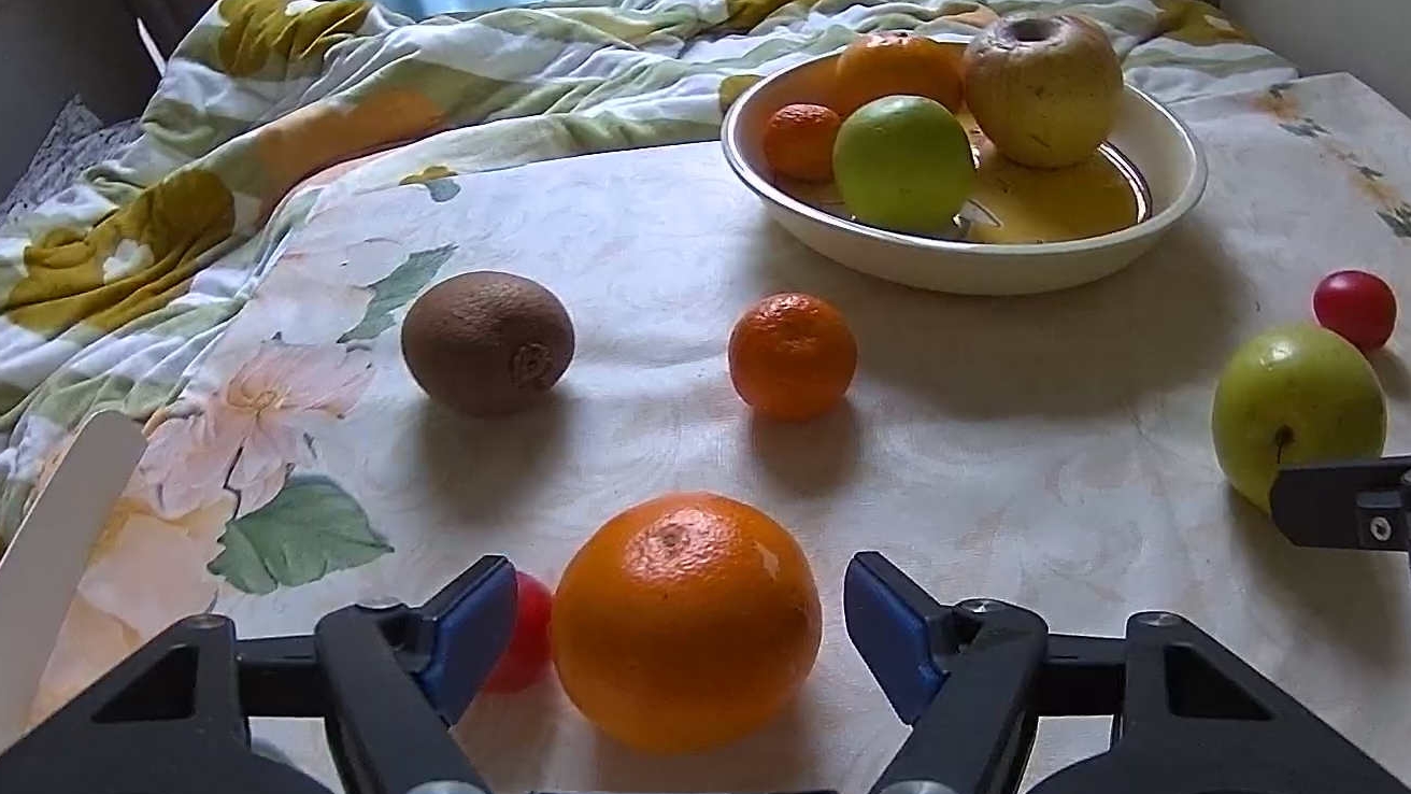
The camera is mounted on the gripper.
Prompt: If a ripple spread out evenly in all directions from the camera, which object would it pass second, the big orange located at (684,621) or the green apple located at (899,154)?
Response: the green apple

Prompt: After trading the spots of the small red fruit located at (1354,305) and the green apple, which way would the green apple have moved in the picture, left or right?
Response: right

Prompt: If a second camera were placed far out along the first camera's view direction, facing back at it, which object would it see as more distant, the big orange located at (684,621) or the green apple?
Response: the big orange

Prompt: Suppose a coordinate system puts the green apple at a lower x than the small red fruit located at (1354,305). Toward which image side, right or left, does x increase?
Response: right

